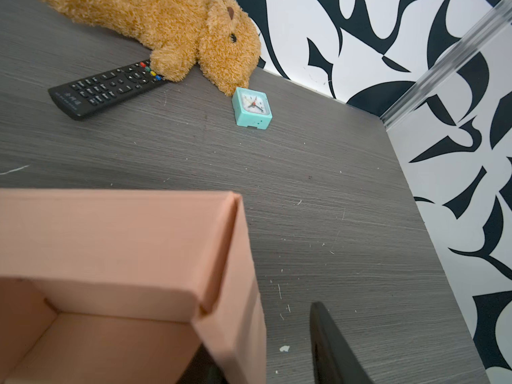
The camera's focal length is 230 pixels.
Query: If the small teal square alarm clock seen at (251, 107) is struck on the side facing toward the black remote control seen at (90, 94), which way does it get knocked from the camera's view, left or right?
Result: Right.
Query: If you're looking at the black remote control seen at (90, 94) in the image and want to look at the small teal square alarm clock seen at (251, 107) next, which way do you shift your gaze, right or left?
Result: Right.
